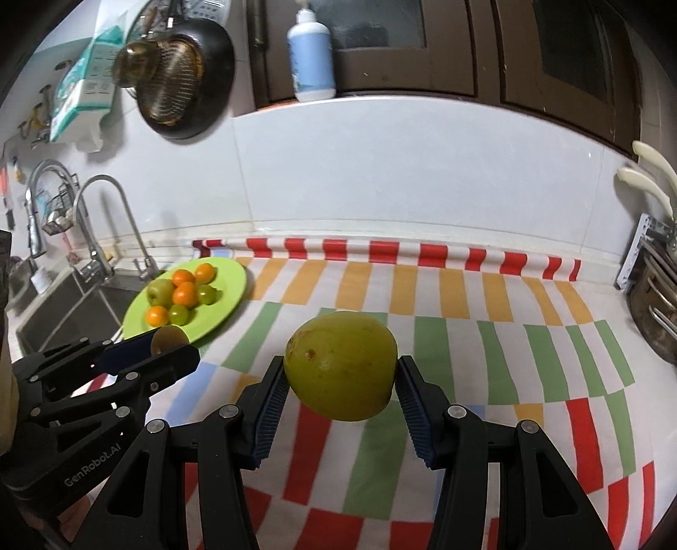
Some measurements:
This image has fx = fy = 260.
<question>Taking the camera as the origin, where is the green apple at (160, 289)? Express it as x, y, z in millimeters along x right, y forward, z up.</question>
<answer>(-268, 318, 3)</answer>
